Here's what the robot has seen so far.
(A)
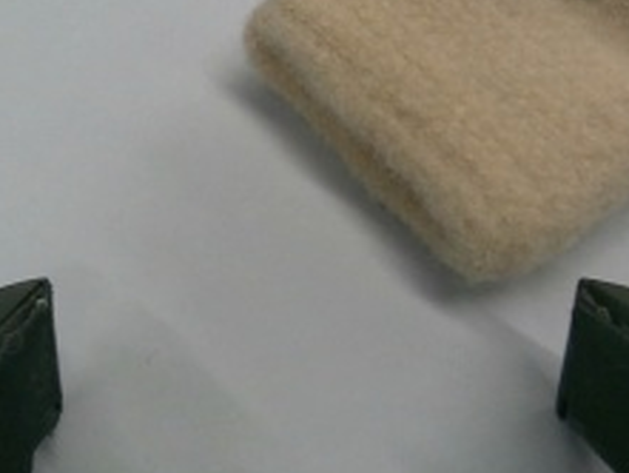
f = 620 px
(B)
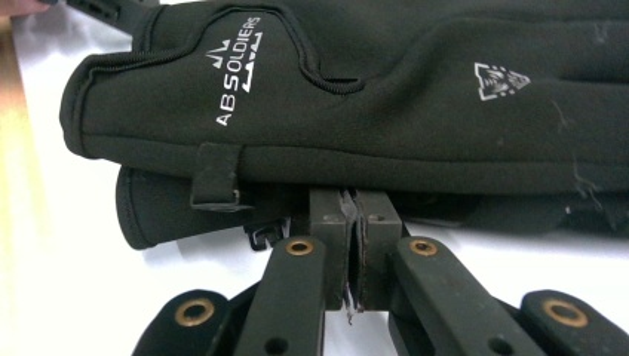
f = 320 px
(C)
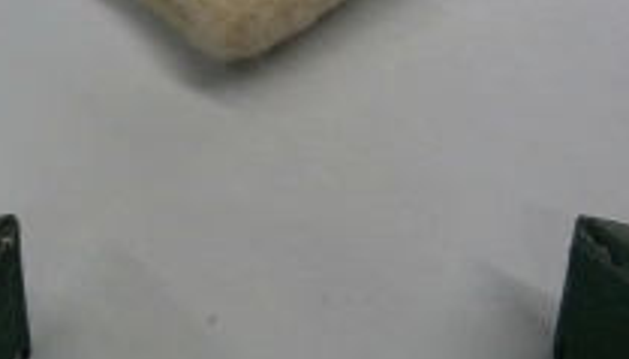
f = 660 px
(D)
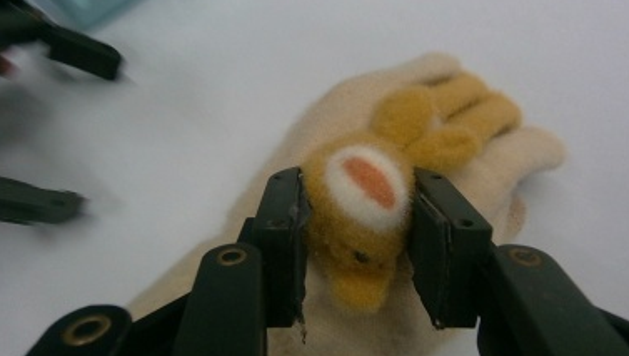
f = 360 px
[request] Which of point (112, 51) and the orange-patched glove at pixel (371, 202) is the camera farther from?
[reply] point (112, 51)
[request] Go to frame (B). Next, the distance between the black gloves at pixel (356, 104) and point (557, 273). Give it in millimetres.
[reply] 78
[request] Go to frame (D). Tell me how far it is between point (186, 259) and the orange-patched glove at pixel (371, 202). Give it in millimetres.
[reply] 125
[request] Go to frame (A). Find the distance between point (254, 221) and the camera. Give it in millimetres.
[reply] 118
